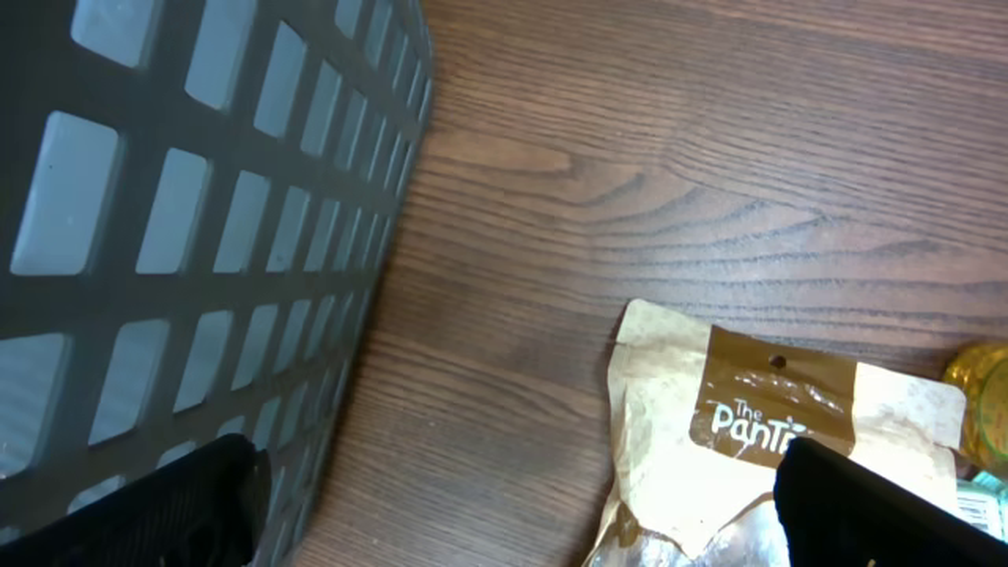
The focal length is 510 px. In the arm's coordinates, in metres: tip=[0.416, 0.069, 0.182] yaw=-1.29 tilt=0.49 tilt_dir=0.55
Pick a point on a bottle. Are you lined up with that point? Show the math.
Bottle: pixel (978, 369)
Going straight down, the gripper lands at: (552, 353)
Gap right in the image ~ 0.196 m
Gap up in the image ~ 0.000 m
Image right, in the arm's axes = (cos(yaw), sin(yaw)) = (cos(-1.29), sin(-1.29)) = (0.277, -0.961)
Image up, in the arm's axes = (-sin(yaw), cos(yaw)) = (0.961, 0.277)
Move = gap right * image right + gap up * image up = 0.196 * (0.277, -0.961) + 0.000 * (0.961, 0.277) = (0.054, -0.188) m
New position = tip + move = (0.416, 0.069) + (0.054, -0.188) = (0.470, -0.119) m
Length of the move = sqrt(0.054**2 + (-0.188)**2) = 0.196 m
Lined up (within 0.02 m)? 0.196 >= 0.02, so no
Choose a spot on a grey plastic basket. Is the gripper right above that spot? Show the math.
Grey plastic basket: pixel (214, 118)
Going straight down, the gripper lands at: (552, 353)
Gap right in the image ~ -0.067 m
Gap up in the image ~ 0.070 m
Image right, in the arm's axes = (cos(yaw), sin(yaw)) = (cos(-1.29), sin(-1.29)) = (0.277, -0.961)
Image up, in the arm's axes = (-sin(yaw), cos(yaw)) = (0.961, 0.277)
Move = gap right * image right + gap up * image up = -0.067 * (0.277, -0.961) + 0.070 * (0.961, 0.277) = (0.049, 0.084) m
New position = tip + move = (0.416, 0.069) + (0.049, 0.084) = (0.465, 0.153) m
Length of the move = sqrt(0.049**2 + 0.084**2) = 0.097 m
Lined up (within 0.02 m)? 0.097 >= 0.02, so no
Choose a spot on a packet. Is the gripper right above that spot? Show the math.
Packet: pixel (718, 394)
Going straight down, the gripper lands at: (552, 353)
Gap right in the image ~ 0.080 m
Gap up in the image ~ -0.015 m
Image right, in the arm's axes = (cos(yaw), sin(yaw)) = (cos(-1.29), sin(-1.29)) = (0.277, -0.961)
Image up, in the arm's axes = (-sin(yaw), cos(yaw)) = (0.961, 0.277)
Move = gap right * image right + gap up * image up = 0.080 * (0.277, -0.961) + (-0.015) * (0.961, 0.277) = (0.008, -0.081) m
New position = tip + move = (0.416, 0.069) + (0.008, -0.081) = (0.424, -0.012) m
Length of the move = sqrt(0.008**2 + (-0.081)**2) = 0.081 m
Lined up (within 0.02 m)? 0.081 >= 0.02, so no
